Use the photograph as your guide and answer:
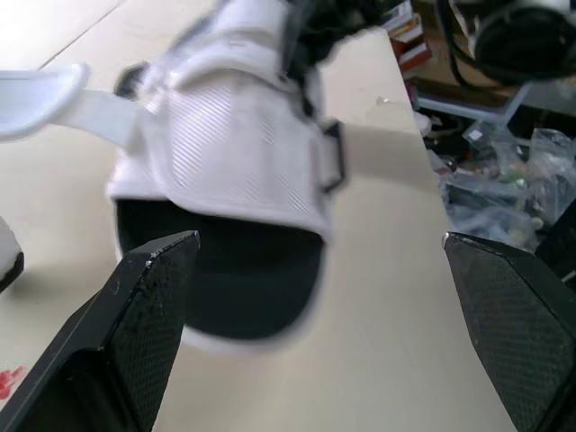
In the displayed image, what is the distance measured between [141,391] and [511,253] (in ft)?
0.263

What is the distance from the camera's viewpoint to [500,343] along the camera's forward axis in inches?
2.95

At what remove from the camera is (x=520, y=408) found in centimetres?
6.7

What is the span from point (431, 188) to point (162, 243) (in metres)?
0.281

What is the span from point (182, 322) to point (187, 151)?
6.8 cm

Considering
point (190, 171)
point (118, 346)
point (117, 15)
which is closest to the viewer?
point (118, 346)

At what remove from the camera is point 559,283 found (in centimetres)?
6.6

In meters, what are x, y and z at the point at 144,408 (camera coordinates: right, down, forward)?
(-0.028, 0.036, 0.066)

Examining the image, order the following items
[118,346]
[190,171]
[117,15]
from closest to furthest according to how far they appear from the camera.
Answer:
[118,346]
[190,171]
[117,15]

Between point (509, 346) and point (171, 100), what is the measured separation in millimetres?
141

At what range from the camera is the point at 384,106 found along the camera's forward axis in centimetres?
39.8

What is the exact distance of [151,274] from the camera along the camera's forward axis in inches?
2.75

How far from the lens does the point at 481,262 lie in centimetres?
8.3

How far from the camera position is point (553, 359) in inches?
2.36

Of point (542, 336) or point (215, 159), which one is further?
point (215, 159)

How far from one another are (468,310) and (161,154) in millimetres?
112

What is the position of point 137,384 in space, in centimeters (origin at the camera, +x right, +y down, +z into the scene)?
(-2.8, 3.1, 6.3)

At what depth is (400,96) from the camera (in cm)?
42.0

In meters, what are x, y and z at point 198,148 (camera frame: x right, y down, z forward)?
(-0.035, -0.026, 0.135)

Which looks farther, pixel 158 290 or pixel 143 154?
pixel 143 154

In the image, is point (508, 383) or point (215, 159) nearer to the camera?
point (508, 383)

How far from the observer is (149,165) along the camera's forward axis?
13.0 cm

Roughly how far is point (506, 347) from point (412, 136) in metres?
0.328
